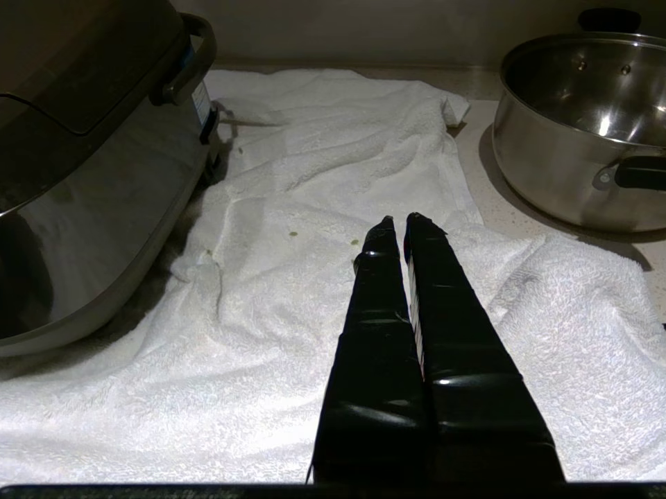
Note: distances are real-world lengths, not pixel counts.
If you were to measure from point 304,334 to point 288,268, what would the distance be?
71 millimetres

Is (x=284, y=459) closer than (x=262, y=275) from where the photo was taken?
Yes

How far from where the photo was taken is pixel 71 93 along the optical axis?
29.2cm

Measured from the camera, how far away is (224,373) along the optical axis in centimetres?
34.7

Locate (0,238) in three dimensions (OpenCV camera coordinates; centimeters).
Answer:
(-18.6, -0.6, 26.9)

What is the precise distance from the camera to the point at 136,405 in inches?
13.32

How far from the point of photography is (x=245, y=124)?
0.597 metres

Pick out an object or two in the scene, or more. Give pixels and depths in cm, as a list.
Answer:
- cooker [52,159]: 27.8 cm
- white towel [315,208]: 46.4 cm

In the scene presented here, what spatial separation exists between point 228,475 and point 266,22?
22.87 inches

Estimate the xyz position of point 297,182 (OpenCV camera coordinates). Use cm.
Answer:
(-3.7, -7.3, 49.7)

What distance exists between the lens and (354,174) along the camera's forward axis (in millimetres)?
499

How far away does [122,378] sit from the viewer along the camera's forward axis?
35.2 cm

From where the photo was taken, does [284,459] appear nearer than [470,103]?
Yes

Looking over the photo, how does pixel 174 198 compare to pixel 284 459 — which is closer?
pixel 284 459

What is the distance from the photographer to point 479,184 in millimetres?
488

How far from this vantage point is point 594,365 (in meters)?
0.277

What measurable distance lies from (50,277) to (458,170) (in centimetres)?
39.3

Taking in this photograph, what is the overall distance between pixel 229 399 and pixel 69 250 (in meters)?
0.147
